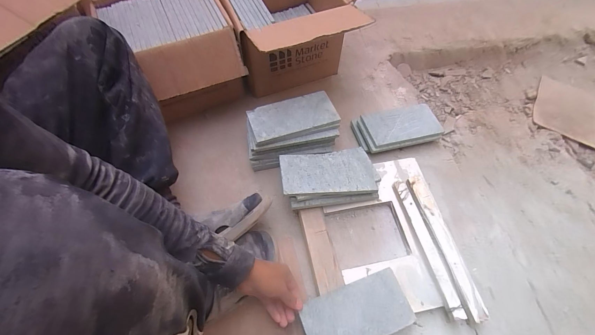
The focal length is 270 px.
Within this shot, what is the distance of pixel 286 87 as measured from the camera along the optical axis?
31.65 inches

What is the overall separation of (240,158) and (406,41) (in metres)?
0.705

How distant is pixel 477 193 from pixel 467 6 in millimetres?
750

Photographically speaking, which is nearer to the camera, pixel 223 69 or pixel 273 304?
pixel 273 304

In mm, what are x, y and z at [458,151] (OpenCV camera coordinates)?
(470, -47, 797)

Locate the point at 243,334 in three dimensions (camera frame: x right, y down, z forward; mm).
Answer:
(-100, 306, 501)

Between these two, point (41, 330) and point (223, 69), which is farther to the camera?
point (223, 69)

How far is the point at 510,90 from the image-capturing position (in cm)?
92.9

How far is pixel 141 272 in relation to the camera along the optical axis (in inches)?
5.84

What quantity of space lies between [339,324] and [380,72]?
0.717 m

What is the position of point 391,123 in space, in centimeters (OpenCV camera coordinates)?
(24.2, -11.3, 70.1)

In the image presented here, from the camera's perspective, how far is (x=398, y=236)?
1.967ft

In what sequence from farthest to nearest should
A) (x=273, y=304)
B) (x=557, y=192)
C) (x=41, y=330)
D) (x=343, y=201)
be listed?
(x=557, y=192) > (x=343, y=201) > (x=273, y=304) > (x=41, y=330)

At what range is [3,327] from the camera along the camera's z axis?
4.02 inches

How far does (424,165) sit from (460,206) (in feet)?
0.415

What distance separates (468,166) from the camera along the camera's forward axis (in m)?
0.768

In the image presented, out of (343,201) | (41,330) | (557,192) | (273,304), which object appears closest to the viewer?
(41,330)

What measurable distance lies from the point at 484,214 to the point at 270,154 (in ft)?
1.724

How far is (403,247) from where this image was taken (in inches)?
23.05

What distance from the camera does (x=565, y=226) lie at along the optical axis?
0.673 meters

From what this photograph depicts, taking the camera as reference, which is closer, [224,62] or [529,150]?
[224,62]

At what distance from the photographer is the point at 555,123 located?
867mm

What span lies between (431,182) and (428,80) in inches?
17.89
